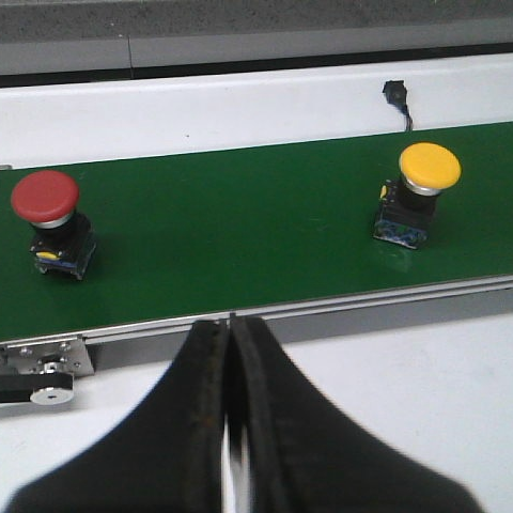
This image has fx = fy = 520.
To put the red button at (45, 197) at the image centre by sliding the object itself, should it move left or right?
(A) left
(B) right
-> (B)
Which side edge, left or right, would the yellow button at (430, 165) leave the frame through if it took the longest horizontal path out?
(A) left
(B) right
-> (A)
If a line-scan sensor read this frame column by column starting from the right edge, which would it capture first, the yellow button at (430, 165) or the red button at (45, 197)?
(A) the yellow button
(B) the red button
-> (A)
